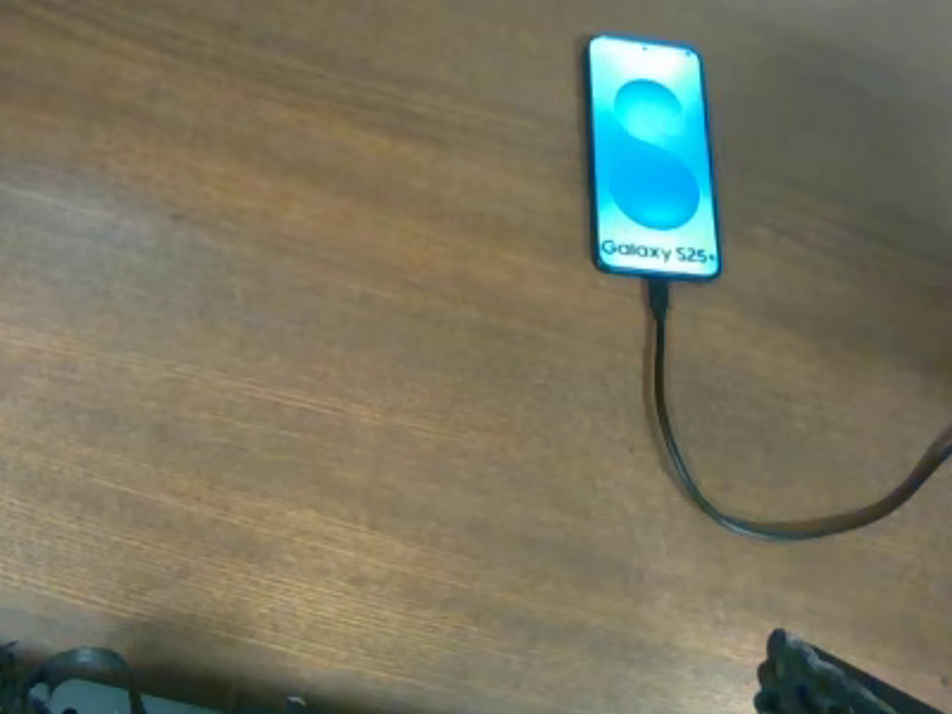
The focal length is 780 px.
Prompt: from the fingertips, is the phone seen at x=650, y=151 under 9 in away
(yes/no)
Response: No

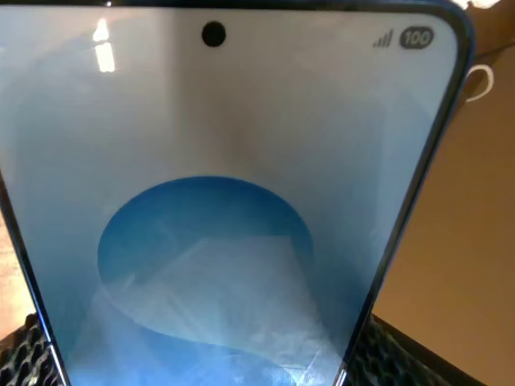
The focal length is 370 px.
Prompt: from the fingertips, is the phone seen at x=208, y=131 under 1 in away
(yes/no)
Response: No

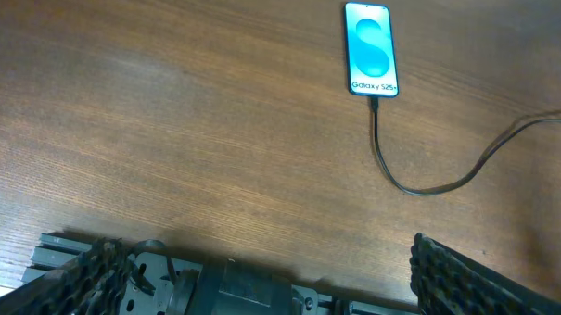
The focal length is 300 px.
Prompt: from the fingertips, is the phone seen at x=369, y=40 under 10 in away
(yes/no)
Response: No

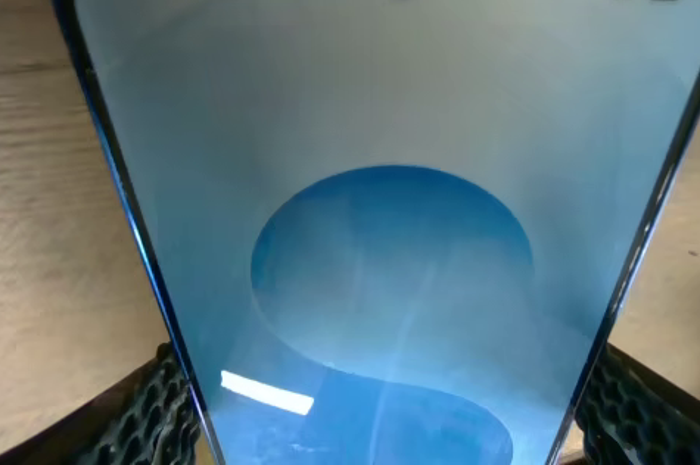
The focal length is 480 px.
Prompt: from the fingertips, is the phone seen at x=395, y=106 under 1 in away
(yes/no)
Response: No

